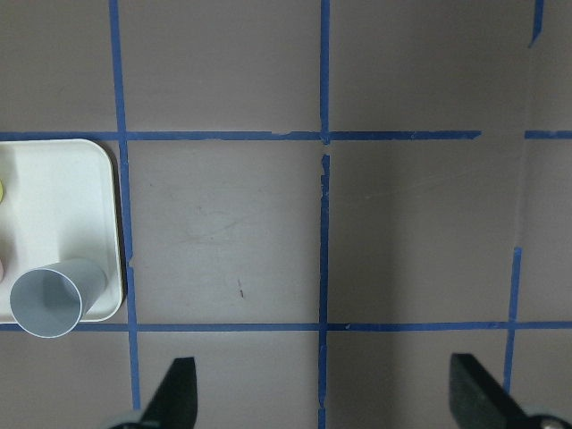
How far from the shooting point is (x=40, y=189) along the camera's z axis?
49.5 cm

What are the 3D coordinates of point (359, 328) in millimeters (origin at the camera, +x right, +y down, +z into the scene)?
(89, 147, 529)

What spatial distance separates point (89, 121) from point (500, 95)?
1.587ft

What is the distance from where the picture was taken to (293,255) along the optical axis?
0.513m

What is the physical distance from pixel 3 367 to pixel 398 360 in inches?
20.19

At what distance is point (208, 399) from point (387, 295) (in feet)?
0.885

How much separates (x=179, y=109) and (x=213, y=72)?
0.191 feet

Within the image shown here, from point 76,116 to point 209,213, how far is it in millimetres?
191

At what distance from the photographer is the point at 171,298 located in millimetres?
521

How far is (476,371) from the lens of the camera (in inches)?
5.13

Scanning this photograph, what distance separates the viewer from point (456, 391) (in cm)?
14.0

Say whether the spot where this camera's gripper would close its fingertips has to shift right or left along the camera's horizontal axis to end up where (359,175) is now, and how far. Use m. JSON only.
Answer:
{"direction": "right", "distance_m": 0.072}

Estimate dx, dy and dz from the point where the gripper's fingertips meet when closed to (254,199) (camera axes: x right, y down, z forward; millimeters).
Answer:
(-55, -76, 342)

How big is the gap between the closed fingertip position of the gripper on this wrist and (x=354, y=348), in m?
0.396

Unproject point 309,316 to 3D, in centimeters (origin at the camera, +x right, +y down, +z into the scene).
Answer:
(2.5, 13.1, 52.6)

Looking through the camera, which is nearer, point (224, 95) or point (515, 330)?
point (224, 95)

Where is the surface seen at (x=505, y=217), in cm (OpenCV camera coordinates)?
(26.5, 0.5, 50.8)

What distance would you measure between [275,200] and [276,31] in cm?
19.5

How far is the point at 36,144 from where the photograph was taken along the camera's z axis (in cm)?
48.7

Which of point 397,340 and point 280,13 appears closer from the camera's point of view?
point 280,13

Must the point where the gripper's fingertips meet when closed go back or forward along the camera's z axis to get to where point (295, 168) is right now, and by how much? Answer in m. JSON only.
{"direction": "forward", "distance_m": 0.336}

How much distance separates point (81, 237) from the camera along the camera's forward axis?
50.5 centimetres

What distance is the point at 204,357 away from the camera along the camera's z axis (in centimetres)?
53.3

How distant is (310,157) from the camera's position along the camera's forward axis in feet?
1.623
